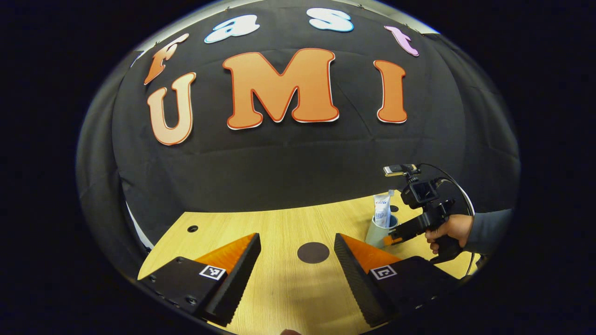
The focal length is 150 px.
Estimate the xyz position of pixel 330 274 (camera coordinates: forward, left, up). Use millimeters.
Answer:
(306, -90, -322)

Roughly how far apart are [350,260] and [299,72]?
0.548 meters

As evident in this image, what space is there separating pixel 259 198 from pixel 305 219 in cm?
22.3

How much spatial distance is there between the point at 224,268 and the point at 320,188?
59.0 cm

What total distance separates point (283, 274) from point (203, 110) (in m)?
0.662

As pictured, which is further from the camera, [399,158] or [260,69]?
[399,158]

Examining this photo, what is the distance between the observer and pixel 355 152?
0.571 metres

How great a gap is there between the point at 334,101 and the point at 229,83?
37.7 cm

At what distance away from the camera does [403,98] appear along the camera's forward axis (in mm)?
461

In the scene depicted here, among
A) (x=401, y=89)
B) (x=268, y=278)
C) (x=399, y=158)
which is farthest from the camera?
(x=399, y=158)

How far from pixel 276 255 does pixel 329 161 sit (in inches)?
17.21

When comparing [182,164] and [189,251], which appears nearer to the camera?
[189,251]

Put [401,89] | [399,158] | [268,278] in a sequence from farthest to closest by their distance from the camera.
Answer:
[399,158], [401,89], [268,278]

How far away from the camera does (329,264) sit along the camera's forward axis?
1.130 ft

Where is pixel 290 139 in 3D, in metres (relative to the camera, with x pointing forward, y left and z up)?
(0.520, 0.023, 0.126)

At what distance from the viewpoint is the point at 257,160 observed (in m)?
0.546

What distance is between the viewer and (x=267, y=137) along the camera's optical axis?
1.656ft

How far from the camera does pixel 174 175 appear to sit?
53.4 centimetres

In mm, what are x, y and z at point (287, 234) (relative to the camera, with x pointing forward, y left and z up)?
(507, 36, -269)

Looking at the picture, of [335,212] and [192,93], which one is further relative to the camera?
[335,212]

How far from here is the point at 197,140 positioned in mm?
476

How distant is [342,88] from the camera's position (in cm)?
43.9

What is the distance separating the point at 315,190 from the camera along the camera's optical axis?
2.113 feet
